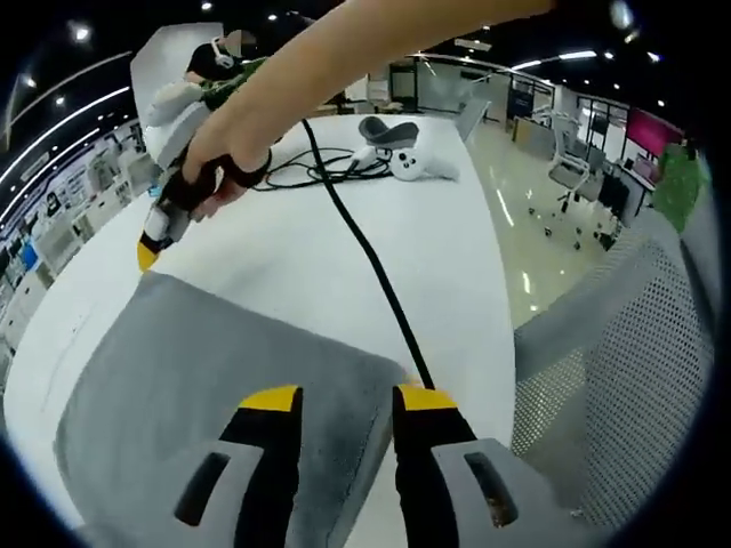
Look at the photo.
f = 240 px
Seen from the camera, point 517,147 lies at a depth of 3755 millimeters.
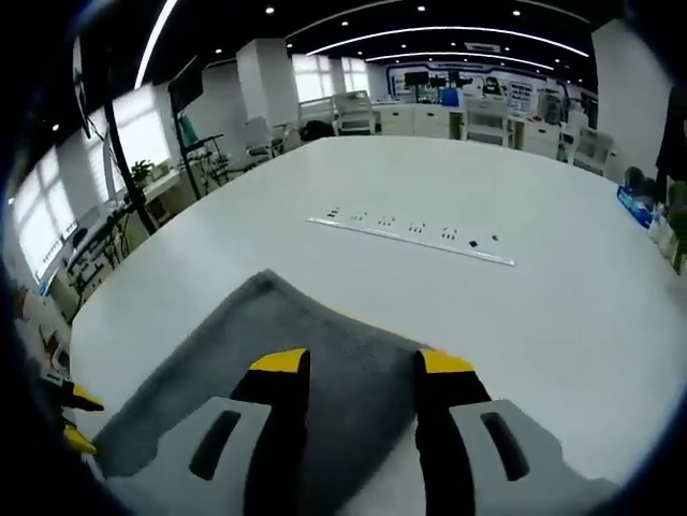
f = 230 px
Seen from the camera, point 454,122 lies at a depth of 2001 millimeters.
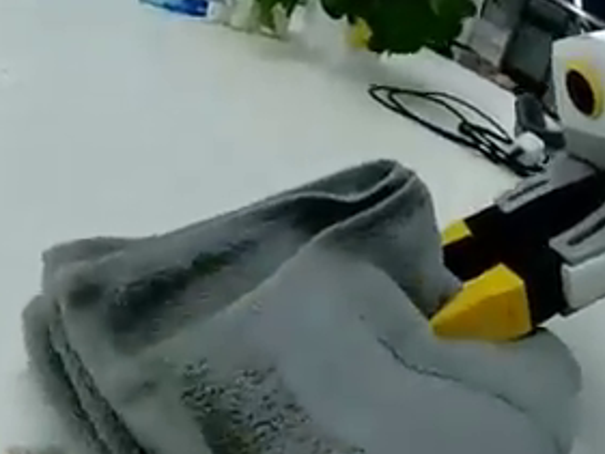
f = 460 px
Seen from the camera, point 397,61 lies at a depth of 1018 millimeters.
